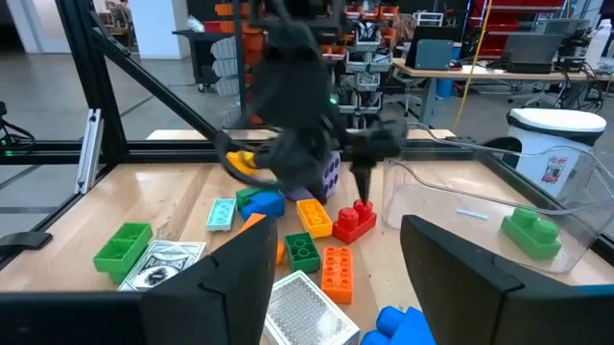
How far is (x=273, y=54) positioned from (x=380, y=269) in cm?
26.8

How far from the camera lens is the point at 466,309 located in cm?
6.8

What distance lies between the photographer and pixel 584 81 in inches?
81.95

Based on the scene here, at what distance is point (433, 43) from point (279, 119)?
7.000 feet

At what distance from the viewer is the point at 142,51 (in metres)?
4.84

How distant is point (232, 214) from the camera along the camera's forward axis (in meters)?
0.44

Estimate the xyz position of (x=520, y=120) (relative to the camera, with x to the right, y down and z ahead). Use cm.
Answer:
(121.0, -30.7, 174.6)

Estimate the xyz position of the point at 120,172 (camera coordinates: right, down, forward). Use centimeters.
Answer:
(-34.6, -0.2, 56.3)

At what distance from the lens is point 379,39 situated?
6.583 ft

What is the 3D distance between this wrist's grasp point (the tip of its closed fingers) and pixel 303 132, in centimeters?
18.6

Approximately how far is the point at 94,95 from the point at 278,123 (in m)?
0.46

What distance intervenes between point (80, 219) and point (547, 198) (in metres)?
0.69

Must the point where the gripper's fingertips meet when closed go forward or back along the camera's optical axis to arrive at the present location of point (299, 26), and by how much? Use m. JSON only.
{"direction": "forward", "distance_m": 0.112}

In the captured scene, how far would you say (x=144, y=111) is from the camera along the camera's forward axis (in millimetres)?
3328

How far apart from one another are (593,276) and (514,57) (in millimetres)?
2374

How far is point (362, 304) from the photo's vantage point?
319 millimetres

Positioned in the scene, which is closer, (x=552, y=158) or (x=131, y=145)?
(x=552, y=158)

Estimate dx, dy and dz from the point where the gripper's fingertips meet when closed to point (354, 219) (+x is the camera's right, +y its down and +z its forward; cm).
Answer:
(4.8, 4.1, 28.7)

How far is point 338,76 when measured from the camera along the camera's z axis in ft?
7.09

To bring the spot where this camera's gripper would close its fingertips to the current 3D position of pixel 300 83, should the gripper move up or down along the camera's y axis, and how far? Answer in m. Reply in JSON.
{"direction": "up", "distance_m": 0.086}

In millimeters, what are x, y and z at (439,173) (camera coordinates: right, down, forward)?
(247, 0, 580)

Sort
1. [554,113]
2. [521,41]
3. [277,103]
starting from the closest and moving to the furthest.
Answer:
[277,103] < [554,113] < [521,41]

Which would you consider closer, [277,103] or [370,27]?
[277,103]

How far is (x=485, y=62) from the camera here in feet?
7.64

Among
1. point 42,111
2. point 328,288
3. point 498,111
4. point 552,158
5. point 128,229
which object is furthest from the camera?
point 498,111

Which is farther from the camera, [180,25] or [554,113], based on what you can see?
[180,25]

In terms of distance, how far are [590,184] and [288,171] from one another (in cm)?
38.1
